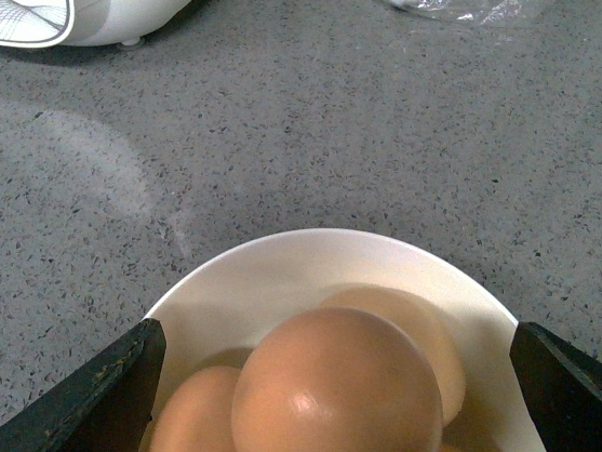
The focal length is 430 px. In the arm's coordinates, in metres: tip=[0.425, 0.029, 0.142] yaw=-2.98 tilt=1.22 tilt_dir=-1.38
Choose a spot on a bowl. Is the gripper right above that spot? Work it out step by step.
Bowl: pixel (215, 315)
Spot straight below the gripper: (328, 333)
Offset right in the image ~ -0.034 m
Offset up in the image ~ 0.019 m
Image right, in the arm's axes = (cos(yaw), sin(yaw)) = (cos(-2.98), sin(-2.98)) = (-0.987, -0.161)
Image up, in the arm's axes = (-sin(yaw), cos(yaw)) = (0.161, -0.987)
Move = offset right * image right + offset up * image up = -0.034 * (-0.987, -0.161) + 0.019 * (0.161, -0.987) = (0.037, -0.013) m
Goal = tip + move = (0.425, 0.029) + (0.037, -0.013) = (0.462, 0.016) m
Distance to move = sqrt(0.037**2 + (-0.013)**2) = 0.039 m
Lined up (within 0.02 m)? 0.039 >= 0.02, so no
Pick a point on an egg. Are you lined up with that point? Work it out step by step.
Egg: pixel (335, 409)
Spot straight below the gripper: (328, 333)
Offset right in the image ~ 0.000 m
Offset up in the image ~ -0.021 m
Image right, in the arm's axes = (cos(yaw), sin(yaw)) = (cos(-2.98), sin(-2.98)) = (-0.987, -0.161)
Image up, in the arm's axes = (-sin(yaw), cos(yaw)) = (0.161, -0.987)
Move = offset right * image right + offset up * image up = 0.000 * (-0.987, -0.161) + (-0.021) * (0.161, -0.987) = (-0.003, 0.021) m
Goal = tip + move = (0.425, 0.029) + (-0.003, 0.021) = (0.422, 0.050) m
Distance to move = sqrt((-0.003)**2 + 0.021**2) = 0.021 m
Lined up (within 0.02 m)? 0.021 >= 0.02, so no
